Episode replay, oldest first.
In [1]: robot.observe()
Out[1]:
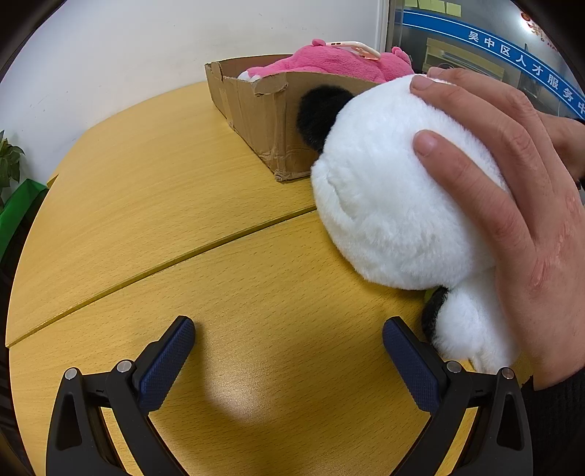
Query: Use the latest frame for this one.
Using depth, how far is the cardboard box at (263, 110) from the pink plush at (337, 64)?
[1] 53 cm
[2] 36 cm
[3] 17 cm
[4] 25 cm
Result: 4
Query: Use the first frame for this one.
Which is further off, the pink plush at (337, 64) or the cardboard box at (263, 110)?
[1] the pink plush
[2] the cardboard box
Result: 1
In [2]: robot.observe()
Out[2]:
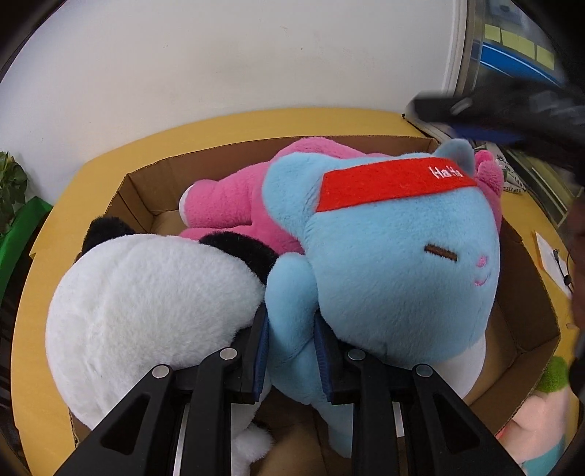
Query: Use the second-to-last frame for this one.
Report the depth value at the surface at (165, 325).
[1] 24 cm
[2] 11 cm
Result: 2
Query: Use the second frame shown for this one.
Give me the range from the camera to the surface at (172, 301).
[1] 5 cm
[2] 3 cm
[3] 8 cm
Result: 3
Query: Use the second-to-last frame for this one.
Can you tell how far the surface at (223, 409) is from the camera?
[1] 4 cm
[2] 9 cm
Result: 2
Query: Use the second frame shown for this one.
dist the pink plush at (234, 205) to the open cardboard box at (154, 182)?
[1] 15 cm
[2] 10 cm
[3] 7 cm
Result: 1
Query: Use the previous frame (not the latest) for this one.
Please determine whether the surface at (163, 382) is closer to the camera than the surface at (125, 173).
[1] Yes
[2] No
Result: 1
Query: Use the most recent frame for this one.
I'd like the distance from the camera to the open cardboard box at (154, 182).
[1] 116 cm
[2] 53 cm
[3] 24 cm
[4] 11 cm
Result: 3
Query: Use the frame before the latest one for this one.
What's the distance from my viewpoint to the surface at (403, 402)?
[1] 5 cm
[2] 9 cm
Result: 2
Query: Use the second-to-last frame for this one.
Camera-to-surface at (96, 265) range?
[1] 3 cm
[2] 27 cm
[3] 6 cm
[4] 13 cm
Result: 4
